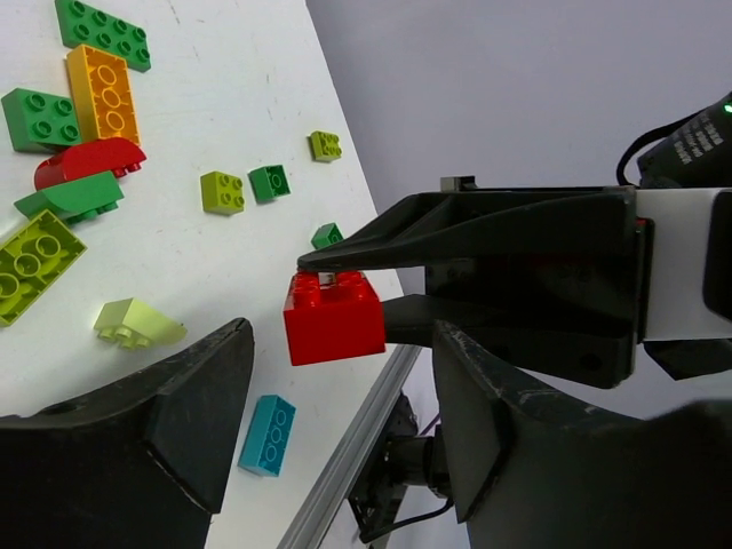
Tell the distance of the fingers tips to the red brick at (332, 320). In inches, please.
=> 0.2 inches.
